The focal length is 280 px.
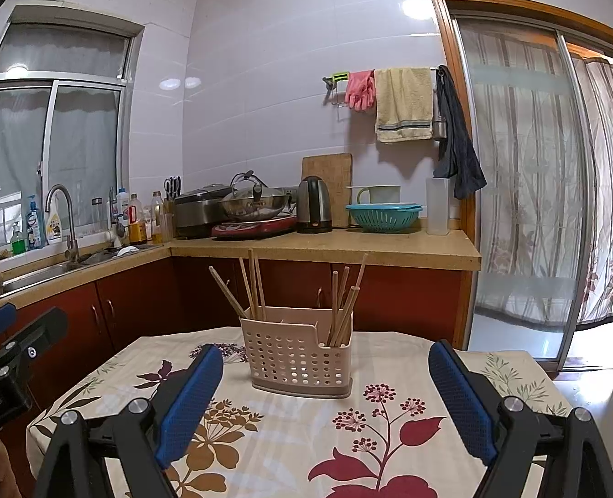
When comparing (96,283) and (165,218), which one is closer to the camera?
(96,283)

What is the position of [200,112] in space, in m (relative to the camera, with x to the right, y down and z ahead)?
(-0.733, -0.939, 1.653)

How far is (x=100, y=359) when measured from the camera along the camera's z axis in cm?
75.3

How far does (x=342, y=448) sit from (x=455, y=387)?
329 mm

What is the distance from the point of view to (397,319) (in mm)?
741

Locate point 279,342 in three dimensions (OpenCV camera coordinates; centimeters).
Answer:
(-4.4, 15.0, 43.4)

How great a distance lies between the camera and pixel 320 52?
123.1cm

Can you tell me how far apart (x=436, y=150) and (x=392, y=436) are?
1143mm

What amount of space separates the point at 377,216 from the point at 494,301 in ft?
2.886

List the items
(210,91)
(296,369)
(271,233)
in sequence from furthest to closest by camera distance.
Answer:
(210,91) → (271,233) → (296,369)

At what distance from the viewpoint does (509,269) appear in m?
1.182

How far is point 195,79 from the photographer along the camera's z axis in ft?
5.358

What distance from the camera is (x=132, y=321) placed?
91.6 cm

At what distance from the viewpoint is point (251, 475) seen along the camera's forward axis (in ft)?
0.897

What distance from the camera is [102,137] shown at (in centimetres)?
136.8

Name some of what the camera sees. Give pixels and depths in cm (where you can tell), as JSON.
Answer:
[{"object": "beige perforated utensil holder", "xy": [298, 356], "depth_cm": 43.2}, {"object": "sliding glass door", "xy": [546, 201]}, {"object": "floral tablecloth", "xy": [368, 443], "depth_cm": 32.2}]

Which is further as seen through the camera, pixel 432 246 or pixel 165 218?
pixel 165 218

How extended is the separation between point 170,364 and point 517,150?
1686 mm
